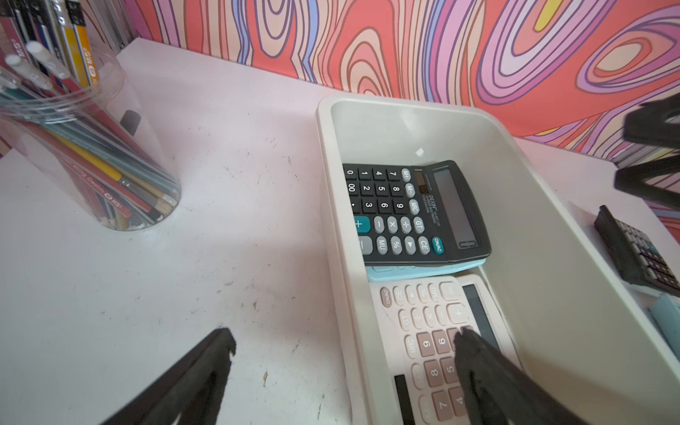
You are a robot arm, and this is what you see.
**Question:** The storage box at pixel x=593, y=351 would vanish from the frame earliest under a pan in which direction, left or right?
1) left
2) right
**Answer:** 1

**Question:** Is it false that the storage box at pixel x=593, y=351 sits right of the photo's centre?
1) yes
2) no
**Answer:** 2

